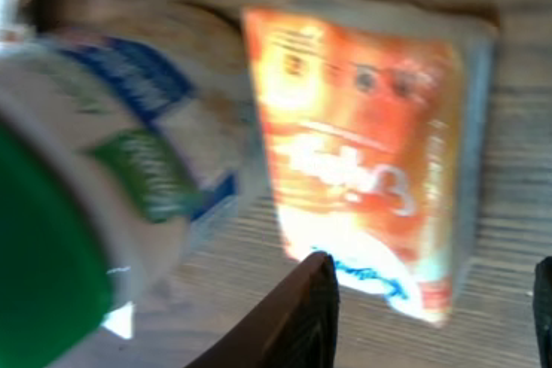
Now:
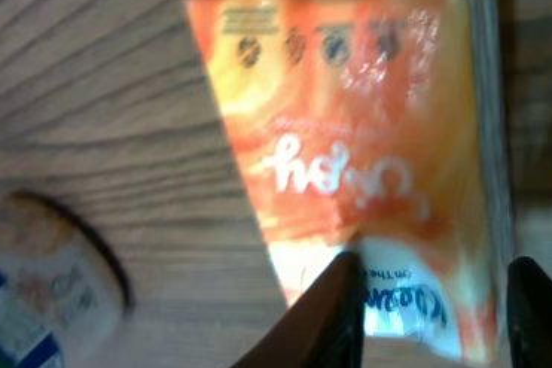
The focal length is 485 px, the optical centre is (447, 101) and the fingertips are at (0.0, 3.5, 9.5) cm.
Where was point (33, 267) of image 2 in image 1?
[218, 82]
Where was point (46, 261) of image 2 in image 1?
[231, 79]
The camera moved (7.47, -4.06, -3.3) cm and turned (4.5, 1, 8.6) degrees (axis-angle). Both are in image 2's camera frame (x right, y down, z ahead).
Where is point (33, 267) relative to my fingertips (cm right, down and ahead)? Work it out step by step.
Same point in image 1: (218, 82)
Lens distortion: small
Corrected for the turn = (218, 82) rotated by (-4.5, -1, -8.6) degrees = (210, 155)
Parallax in x = 210 - 33 = 177 px
Pixels from centre = 210 - 447 = -237 px
Depth = (focal length · move right - pixels from centre · move ahead) / parallax = (485 · 7.47 - (-237) · (-3.3)) / 177 = (3622.95 - 782.1) / 177 = 2840.85 / 177 = 16.1 cm
Right of the camera ≈ -14.0 cm
Down from the camera ≈ 5.5 cm
Offset = (right, down, depth) - fingertips = (-14.0, 5.5, 16.1) - (0.0, 3.5, 9.5) = (-14.0, 2.0, 6.6) cm
Would closing now pinch that exact spot? no
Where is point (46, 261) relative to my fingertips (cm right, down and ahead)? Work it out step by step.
Same point in image 1: (231, 79)
Lens distortion: small
Corrected for the turn = (231, 79) rotated by (-4.5, -1, -8.6) degrees = (222, 150)
Parallax in x = 222 - 46 = 176 px
Pixels from centre = 222 - 447 = -225 px
Depth = (focal length · move right - pixels from centre · move ahead) / parallax = (485 · 7.47 - (-225) · (-3.3)) / 176 = (3622.95 - 742.5) / 176 = 2880.45 / 176 = 16.4 cm
Right of the camera ≈ -13.8 cm
Down from the camera ≈ 5.5 cm
Offset = (right, down, depth) - fingertips = (-13.8, 5.5, 16.4) - (0.0, 3.5, 9.5) = (-13.8, 2.0, 6.9) cm
Would closing now pinch that exact spot? no
